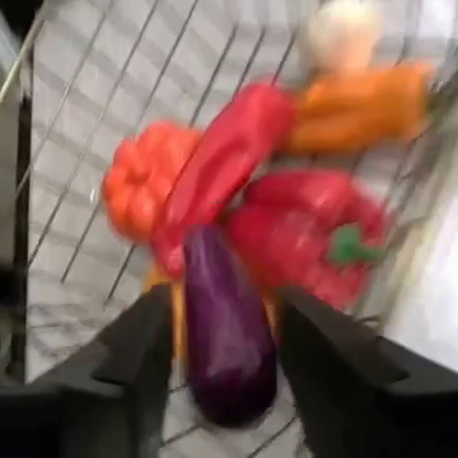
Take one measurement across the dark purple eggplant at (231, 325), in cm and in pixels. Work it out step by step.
Real size ≈ 1.9 cm
Endpoints: (187, 327), (267, 324)
Size in pixels = √((267 − 187)² + (327 − 324)²) = 80 px
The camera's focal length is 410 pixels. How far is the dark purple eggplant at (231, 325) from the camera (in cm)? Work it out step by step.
Depth = focal length × real size ÷ size in pixels = 410 × 1.9 ÷ 80 = 9.7 cm
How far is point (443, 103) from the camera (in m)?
0.24
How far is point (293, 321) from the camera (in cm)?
9.0
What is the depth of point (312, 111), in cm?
24.5
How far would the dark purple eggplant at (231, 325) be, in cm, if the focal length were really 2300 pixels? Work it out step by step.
Depth = focal length × real size ÷ size in pixels = 2300 × 1.9 ÷ 80 = 54.6 cm
